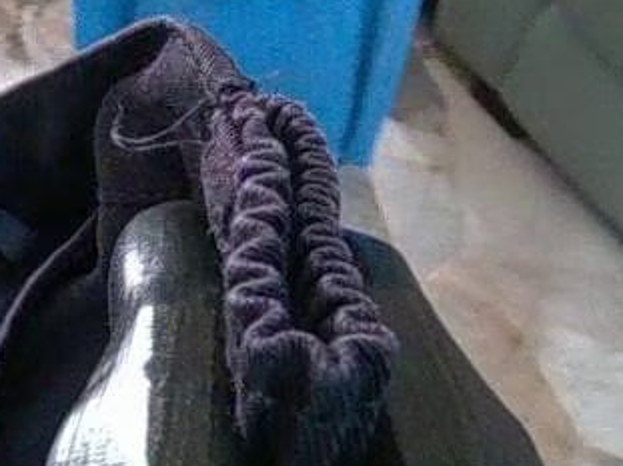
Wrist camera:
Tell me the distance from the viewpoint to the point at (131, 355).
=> 2.6 in
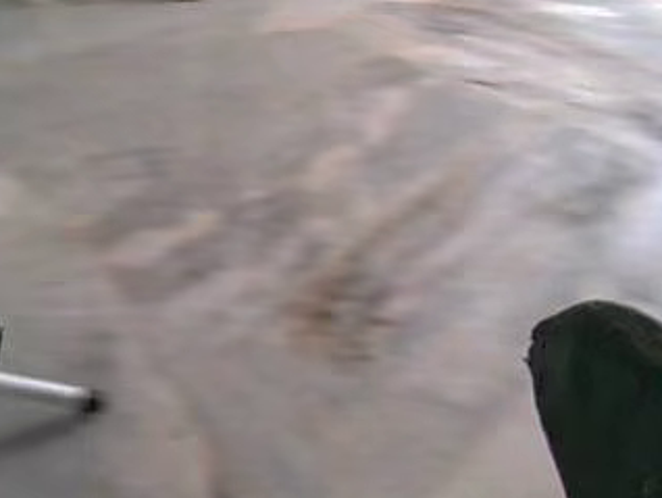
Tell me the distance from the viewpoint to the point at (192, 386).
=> 37.3 in
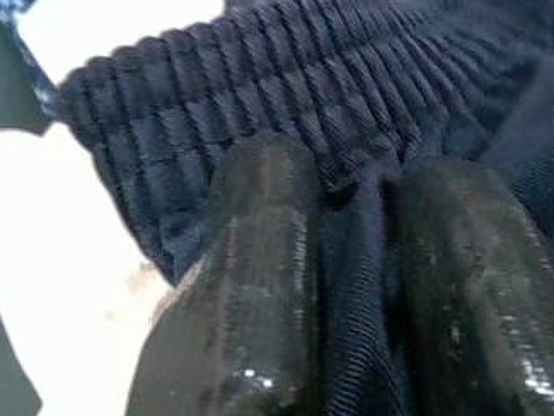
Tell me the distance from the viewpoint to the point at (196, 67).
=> 4.4 in
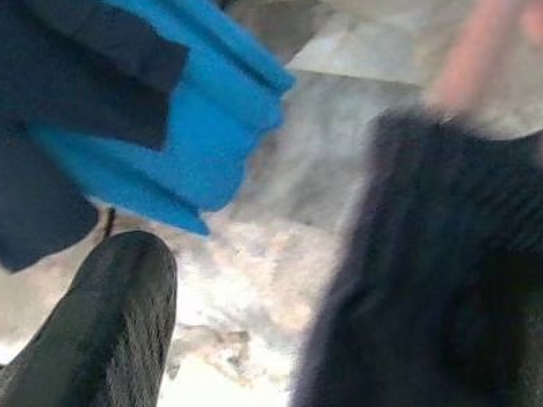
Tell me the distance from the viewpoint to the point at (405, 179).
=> 3.2 in
